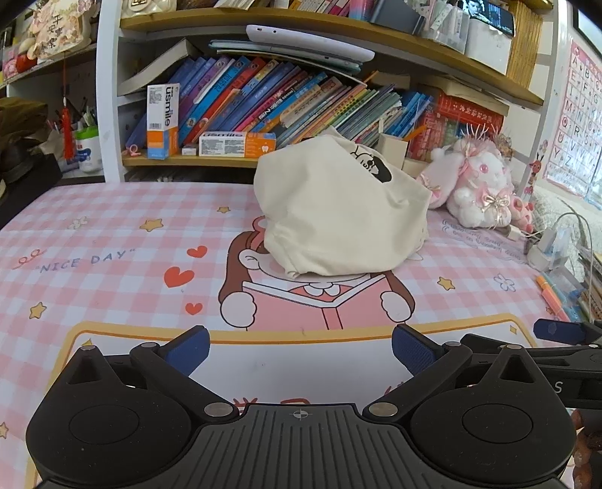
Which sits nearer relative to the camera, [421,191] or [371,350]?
[371,350]

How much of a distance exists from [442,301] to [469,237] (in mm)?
225

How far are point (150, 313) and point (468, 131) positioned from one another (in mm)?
679

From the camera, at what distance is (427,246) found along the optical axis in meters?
0.396

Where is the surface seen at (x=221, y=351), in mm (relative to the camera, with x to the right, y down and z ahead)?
(-65, 75, 214)

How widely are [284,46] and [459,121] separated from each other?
40.9 cm

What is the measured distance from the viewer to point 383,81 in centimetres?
51.1

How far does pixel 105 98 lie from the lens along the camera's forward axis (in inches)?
13.99

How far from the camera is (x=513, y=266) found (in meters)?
0.394

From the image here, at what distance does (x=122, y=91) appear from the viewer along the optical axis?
38.4 cm

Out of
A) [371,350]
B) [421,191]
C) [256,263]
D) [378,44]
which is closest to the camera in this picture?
[371,350]

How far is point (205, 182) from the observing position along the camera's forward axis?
18.83 inches

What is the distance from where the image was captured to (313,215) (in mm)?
312

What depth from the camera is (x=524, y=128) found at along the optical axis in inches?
18.70

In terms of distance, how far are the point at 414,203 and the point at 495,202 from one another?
24.9 cm

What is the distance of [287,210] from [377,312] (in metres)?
0.149

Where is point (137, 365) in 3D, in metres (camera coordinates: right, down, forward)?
(-0.052, 0.034, 0.074)

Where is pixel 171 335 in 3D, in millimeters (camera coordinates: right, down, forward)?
(-112, 65, 217)

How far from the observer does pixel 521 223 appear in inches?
18.97

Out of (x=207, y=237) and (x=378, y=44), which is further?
(x=378, y=44)

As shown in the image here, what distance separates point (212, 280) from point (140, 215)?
0.193 m

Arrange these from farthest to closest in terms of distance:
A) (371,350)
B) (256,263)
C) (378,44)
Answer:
1. (378,44)
2. (256,263)
3. (371,350)

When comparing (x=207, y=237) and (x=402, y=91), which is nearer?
(x=207, y=237)
